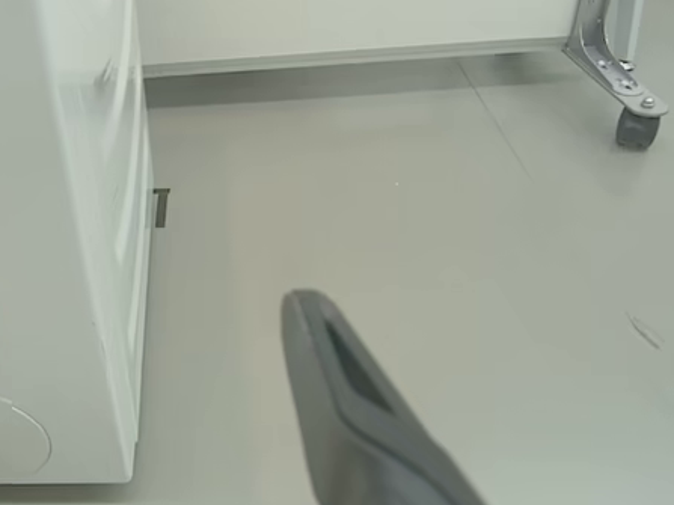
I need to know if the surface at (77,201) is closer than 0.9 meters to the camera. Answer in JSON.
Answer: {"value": true}
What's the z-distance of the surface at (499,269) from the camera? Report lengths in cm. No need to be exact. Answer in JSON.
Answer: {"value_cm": 79}
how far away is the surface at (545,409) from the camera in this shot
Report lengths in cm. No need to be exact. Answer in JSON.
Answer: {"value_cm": 66}
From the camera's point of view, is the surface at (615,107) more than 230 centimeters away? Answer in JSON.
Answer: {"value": false}
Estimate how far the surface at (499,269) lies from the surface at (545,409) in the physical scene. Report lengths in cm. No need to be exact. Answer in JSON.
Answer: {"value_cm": 17}
